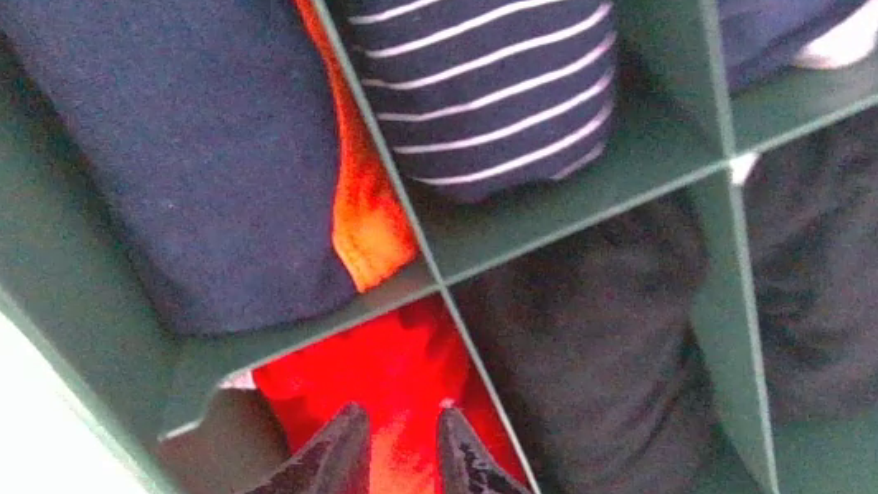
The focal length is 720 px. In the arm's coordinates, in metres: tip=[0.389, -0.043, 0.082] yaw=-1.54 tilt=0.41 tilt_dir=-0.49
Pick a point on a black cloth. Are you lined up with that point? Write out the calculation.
Black cloth: pixel (575, 313)
Spot straight below the gripper: (392, 386)
Offset right in the image: about 0.041 m
Offset up in the image: about 0.015 m
Image right, in the arm's axes = (cos(yaw), sin(yaw)) = (cos(-1.54), sin(-1.54)) = (0.031, -1.000)
Image up, in the arm's axes = (-sin(yaw), cos(yaw)) = (1.000, 0.031)
Move = offset right * image right + offset up * image up = 0.041 * (0.031, -1.000) + 0.015 * (1.000, 0.031) = (0.016, -0.041) m
Goal = tip + move = (0.389, -0.043) + (0.016, -0.041) = (0.405, -0.084) m
Distance to move = sqrt(0.016^2 + (-0.041)^2) = 0.044 m
Lined up (within 0.02 m)? 0.044 >= 0.02, so no
